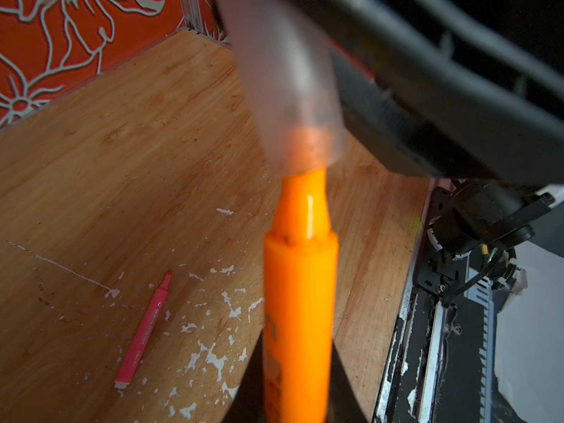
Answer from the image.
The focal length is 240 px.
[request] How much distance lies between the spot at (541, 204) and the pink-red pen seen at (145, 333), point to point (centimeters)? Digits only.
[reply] 46.9
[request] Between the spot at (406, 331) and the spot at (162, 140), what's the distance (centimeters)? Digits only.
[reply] 49.8
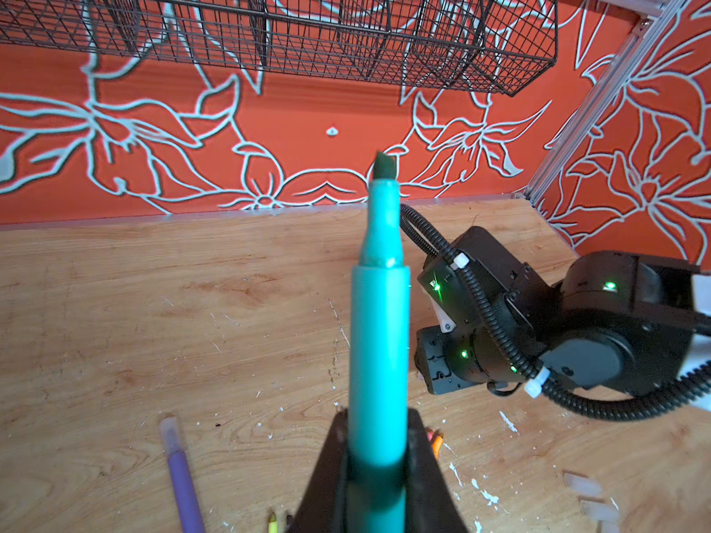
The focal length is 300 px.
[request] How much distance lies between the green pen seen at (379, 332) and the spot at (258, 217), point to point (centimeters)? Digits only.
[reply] 52.0
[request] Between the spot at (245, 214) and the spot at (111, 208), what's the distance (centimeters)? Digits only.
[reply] 20.0
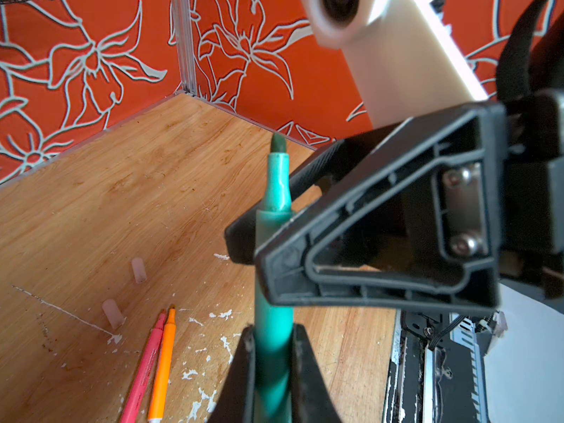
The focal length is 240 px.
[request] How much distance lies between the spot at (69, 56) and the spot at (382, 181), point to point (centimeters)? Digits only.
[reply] 66.0
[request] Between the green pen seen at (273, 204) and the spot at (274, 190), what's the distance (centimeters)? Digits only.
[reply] 0.5
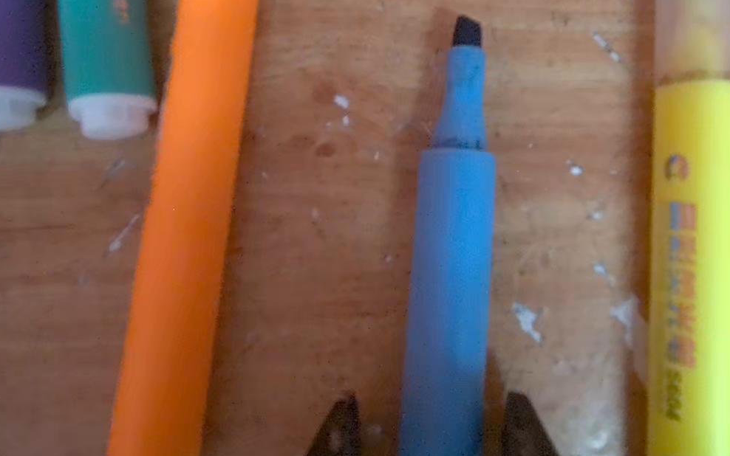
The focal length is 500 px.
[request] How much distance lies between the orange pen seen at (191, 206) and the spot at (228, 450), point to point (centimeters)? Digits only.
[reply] 4.6
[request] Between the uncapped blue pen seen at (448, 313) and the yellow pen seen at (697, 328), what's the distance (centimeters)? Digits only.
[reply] 4.4
